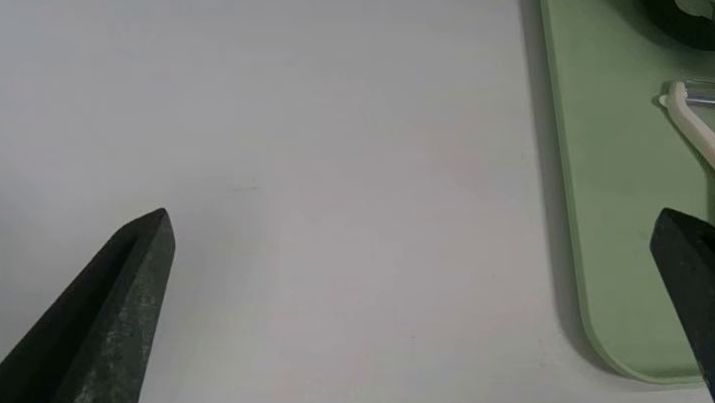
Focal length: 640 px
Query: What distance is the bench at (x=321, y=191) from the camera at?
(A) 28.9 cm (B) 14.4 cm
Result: (A)
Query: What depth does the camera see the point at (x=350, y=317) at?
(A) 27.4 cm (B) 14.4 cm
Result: (A)
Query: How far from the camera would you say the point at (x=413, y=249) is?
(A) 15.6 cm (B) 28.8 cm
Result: (B)
